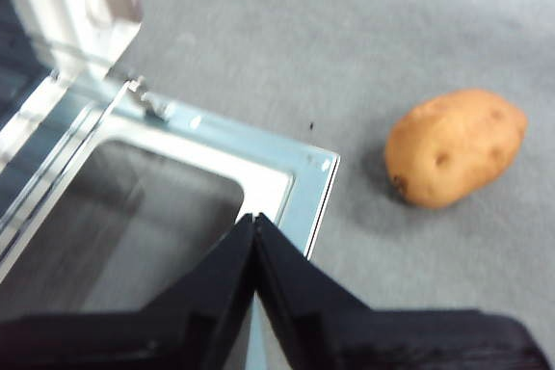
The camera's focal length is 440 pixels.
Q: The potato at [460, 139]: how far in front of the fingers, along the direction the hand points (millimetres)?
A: That'd be 128 millimetres.
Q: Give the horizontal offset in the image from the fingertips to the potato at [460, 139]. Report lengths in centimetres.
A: Around 11.5 centimetres to the right.
